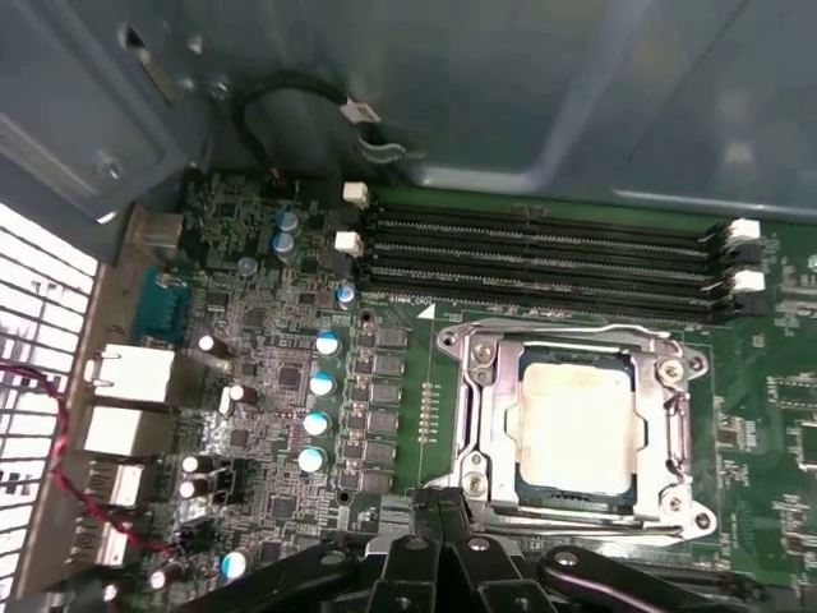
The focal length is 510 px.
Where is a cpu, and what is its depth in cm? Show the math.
Position in the image: (569, 425)
Edge pixels: (506, 421), (634, 433)
Size in the image = sqrt((634 - 506)^2 + (433 - 421)^2) = 129 px
True size: about 4.5 cm
Depth = focal length * true size / size in the image = 510 * 4.5 / 129 = 17.8 cm
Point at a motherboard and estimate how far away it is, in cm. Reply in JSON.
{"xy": [280, 383], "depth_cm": 18.8}
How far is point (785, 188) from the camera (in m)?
0.187
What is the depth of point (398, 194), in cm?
20.8
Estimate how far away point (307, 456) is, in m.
0.174
